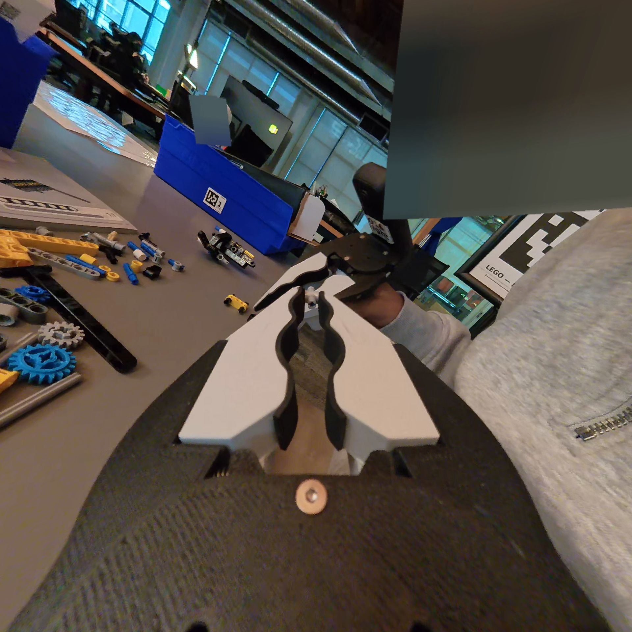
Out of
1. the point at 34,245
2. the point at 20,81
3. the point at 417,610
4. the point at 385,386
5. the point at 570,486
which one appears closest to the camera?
the point at 417,610

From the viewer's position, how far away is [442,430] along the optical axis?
6.6cm

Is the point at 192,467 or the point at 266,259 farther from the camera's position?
the point at 266,259

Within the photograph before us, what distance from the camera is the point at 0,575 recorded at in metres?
0.075

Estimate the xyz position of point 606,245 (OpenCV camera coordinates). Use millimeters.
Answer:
(235, -57, 215)

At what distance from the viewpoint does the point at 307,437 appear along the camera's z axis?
0.191 m

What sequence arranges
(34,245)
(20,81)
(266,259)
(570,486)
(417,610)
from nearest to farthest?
(417,610) → (570,486) → (34,245) → (20,81) → (266,259)

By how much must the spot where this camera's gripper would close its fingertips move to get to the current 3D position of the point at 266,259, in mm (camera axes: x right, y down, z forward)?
(-92, -91, 344)

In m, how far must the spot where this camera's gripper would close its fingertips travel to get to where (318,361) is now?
0.158

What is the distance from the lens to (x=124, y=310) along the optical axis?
0.183 metres

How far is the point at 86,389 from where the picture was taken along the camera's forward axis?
0.127m

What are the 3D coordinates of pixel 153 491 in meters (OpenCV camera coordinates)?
(-0.033, 0.036, 0.054)

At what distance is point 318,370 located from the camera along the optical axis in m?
0.280

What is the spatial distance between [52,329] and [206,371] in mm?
110

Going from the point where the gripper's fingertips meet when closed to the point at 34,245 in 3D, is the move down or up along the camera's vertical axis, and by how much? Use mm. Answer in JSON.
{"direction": "up", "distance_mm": 33}

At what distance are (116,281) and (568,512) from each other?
0.303 metres

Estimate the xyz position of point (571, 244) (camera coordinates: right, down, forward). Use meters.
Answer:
(0.248, -0.069, 0.257)

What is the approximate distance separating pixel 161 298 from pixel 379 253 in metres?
0.217

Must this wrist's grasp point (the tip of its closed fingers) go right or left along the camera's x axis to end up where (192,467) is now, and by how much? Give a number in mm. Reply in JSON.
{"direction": "left", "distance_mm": 27}

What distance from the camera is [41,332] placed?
13.1 centimetres

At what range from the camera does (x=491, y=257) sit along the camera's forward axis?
2.138ft

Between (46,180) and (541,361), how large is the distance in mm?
451

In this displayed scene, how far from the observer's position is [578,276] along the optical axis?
21.6 centimetres

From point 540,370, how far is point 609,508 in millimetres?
91

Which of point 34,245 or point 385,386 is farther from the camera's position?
point 34,245

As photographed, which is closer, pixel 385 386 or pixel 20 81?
pixel 385 386

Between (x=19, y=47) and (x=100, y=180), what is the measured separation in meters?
0.132
